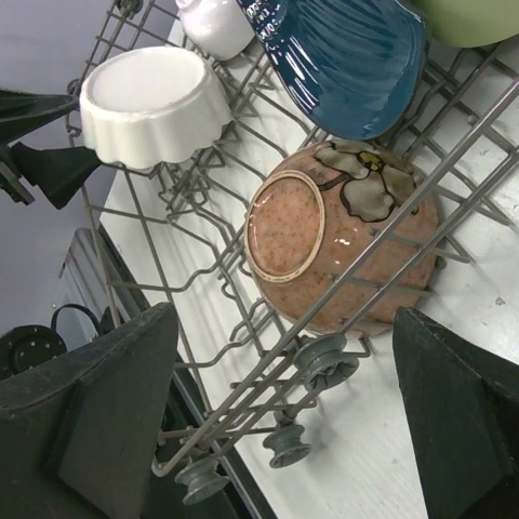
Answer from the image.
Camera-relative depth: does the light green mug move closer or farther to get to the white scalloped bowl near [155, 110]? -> Farther.
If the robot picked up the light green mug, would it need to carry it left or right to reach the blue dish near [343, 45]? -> Left.
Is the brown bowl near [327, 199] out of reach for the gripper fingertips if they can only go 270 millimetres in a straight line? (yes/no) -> No.
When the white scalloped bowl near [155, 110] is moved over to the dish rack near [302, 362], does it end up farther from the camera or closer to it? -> Closer.
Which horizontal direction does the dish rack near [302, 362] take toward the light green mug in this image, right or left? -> Right.
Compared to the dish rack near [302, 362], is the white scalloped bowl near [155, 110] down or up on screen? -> Up.
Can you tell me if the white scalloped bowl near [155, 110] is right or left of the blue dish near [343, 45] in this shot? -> Left.
